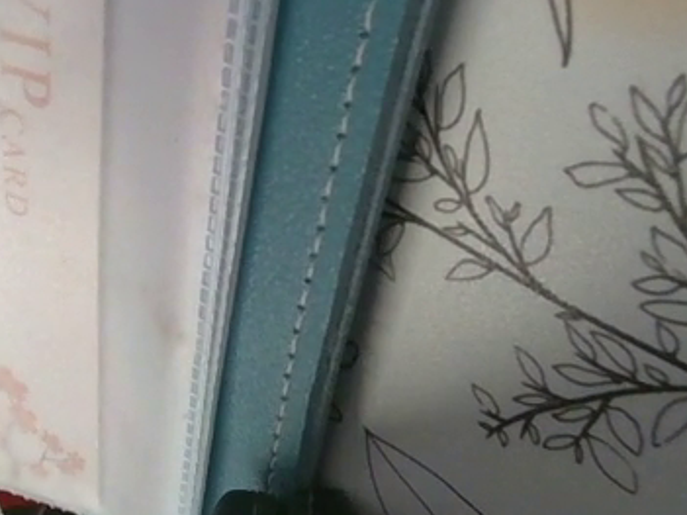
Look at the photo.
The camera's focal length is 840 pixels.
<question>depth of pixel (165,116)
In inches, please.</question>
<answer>3.1 inches</answer>
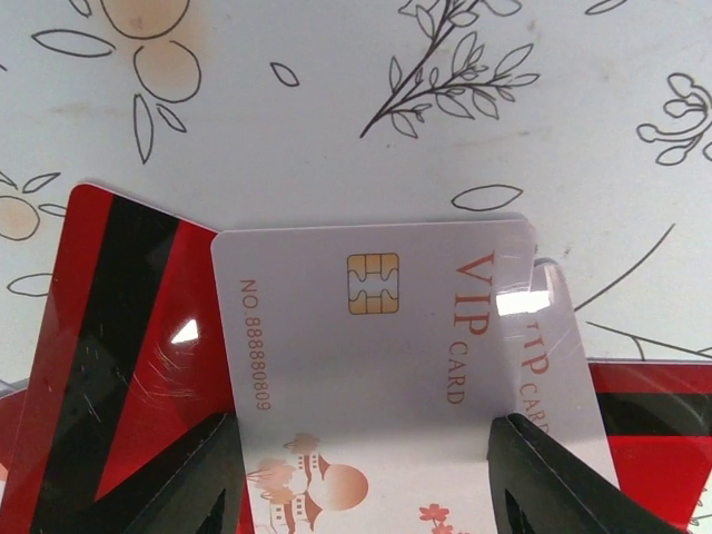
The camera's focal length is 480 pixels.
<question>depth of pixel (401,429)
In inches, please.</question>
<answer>3.7 inches</answer>
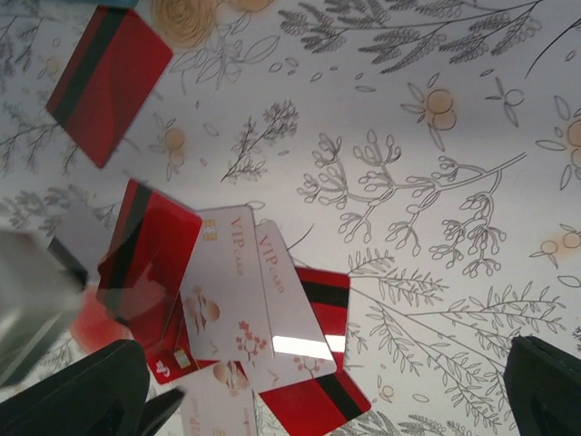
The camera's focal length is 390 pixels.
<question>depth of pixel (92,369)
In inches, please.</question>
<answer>3.1 inches</answer>
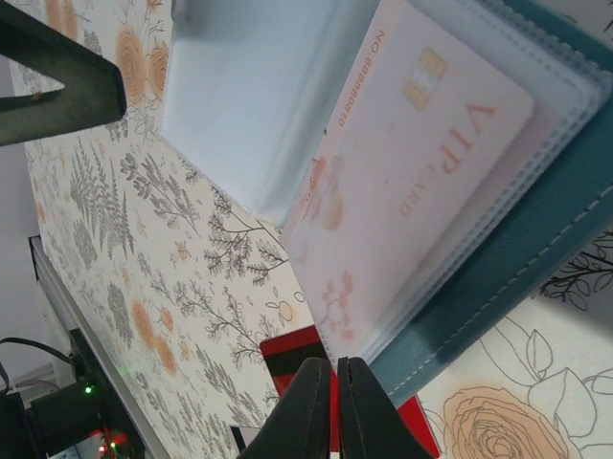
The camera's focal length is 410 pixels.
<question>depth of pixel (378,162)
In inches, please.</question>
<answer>4.0 inches</answer>
